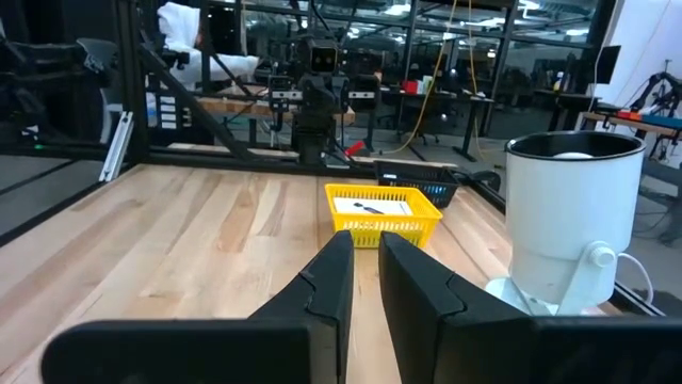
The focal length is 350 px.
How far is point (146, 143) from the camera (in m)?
0.72
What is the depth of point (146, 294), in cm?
35.2
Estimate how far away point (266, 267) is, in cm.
41.9
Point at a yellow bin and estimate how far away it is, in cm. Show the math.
Position in the image: (366, 224)
Opposite edges: (332, 215), (439, 219)
Size in the image = sqrt((439 - 332)^2 + (219 - 215)^2) = 107 px
Real size: about 14.4 cm
Distance = focal length * real size / size in the image = 350 * 14.4 / 107 = 47.1 cm
